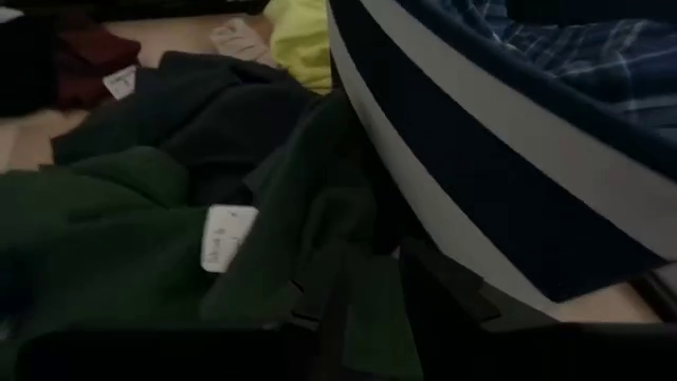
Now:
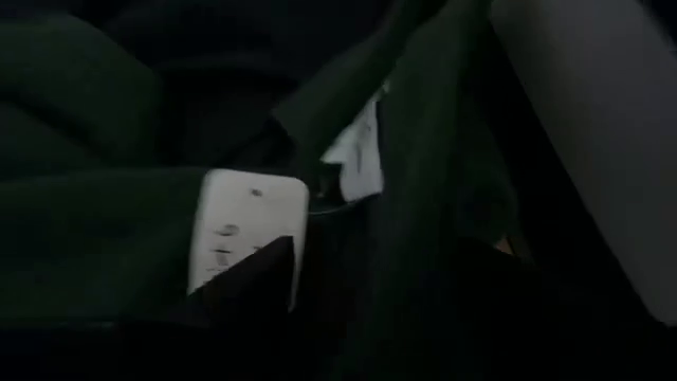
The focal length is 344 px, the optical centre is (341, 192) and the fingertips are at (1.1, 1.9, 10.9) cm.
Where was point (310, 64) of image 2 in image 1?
[263, 157]
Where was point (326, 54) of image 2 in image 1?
[271, 151]
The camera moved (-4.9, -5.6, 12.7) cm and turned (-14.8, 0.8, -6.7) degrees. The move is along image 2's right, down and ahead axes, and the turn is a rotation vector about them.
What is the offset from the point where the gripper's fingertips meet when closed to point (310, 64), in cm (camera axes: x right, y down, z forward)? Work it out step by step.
In image 1: (263, 157)
Lens distortion: small
Corrected for the turn = (263, 157) rotated by (14.8, -0.8, 6.7) degrees = (263, 52)
Disparity in x = 263 - 310 = -47 px
Pixels from centre = 263 - 341 = -78 px
Depth = (focal length × move right - pixels from centre × move ahead) / disparity = (344 × (-4.9) - (-78) × 12.7) / (-47) = (-1685.6 - (-990.6)) / (-47) = -695 / (-47) = 14.8 cm
Right of the camera = (x - centre x) × depth / focal length = (310 - 341) × 14.8 / 344 = -1.3 cm
Down from the camera = (y - centre y) × depth / focal length = (64 - 192) × 14.8 / 344 = -5.5 cm
Offset = (right, down, depth) - fingertips = (-1.3, -5.5, 14.8) - (1.1, 1.9, 10.9) = (-2.4, -7.4, 3.9) cm
Between the fingers? no
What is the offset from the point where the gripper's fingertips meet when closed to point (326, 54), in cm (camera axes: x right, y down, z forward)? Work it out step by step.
In image 1: (271, 151)
Lens distortion: small
Corrected for the turn = (271, 151) rotated by (14.8, -0.8, 6.7) degrees = (272, 47)
Disparity in x = 272 - 326 = -54 px
Pixels from centre = 272 - 341 = -69 px
Depth = (focal length × move right - pixels from centre × move ahead) / disparity = (344 × (-4.9) - (-69) × 12.7) / (-54) = (-1685.6 - (-876.3)) / (-54) = -809.3 / (-54) = 15.0 cm
Right of the camera = (x - centre x) × depth / focal length = (326 - 341) × 15.0 / 344 = -0.7 cm
Down from the camera = (y - centre y) × depth / focal length = (54 - 192) × 15.0 / 344 = -6.0 cm
Offset = (right, down, depth) - fingertips = (-0.7, -6.0, 15.0) - (1.1, 1.9, 10.9) = (-1.8, -7.9, 4.1) cm
Between the fingers? no
